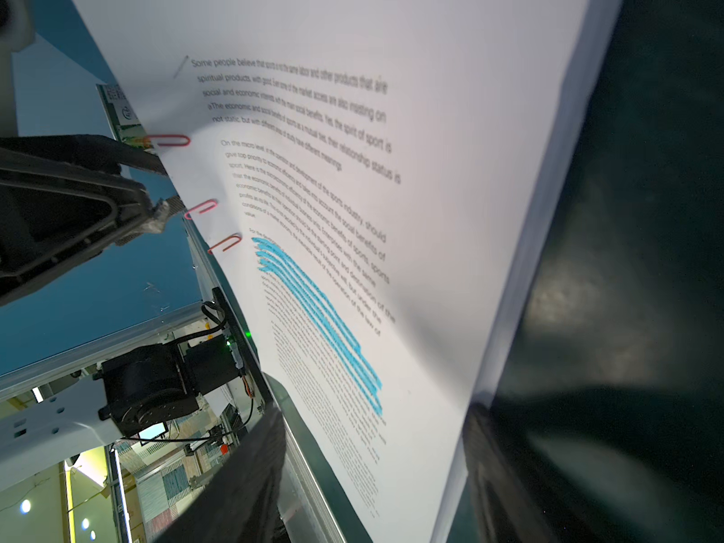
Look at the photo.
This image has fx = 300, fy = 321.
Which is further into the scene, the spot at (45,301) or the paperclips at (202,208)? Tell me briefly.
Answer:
The spot at (45,301) is deeper.
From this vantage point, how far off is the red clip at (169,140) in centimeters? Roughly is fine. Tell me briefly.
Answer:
Approximately 16 cm.
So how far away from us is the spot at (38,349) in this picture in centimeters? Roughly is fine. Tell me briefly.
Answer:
Looks like 63 cm.
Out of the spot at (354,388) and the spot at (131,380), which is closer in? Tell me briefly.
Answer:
The closer one is the spot at (354,388).
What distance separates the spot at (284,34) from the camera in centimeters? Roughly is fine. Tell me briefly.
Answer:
That's 9 cm.
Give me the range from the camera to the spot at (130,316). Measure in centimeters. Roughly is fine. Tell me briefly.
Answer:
The spot at (130,316) sits about 71 cm away.
